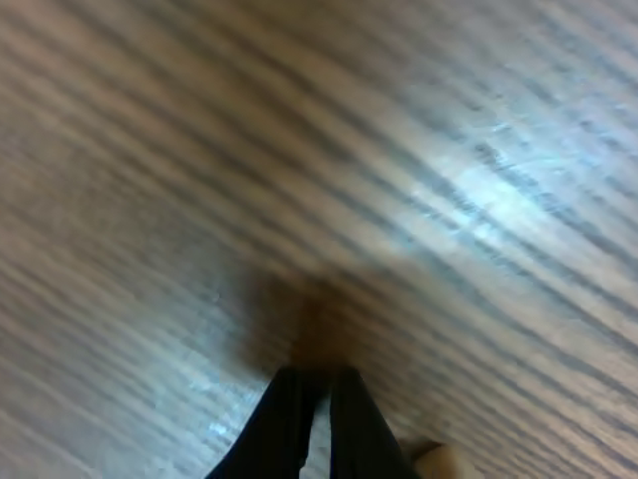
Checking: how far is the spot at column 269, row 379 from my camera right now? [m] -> The camera is 0.098 m from the spot at column 269, row 379.
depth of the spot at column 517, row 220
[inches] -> Approximately 3.4 in.
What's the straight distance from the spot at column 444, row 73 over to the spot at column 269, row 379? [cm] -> Close to 7.4 cm.
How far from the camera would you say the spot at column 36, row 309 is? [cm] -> 9.6 cm or so.
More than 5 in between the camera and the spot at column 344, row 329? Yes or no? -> No.
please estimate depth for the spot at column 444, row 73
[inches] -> It's about 3.2 in away.
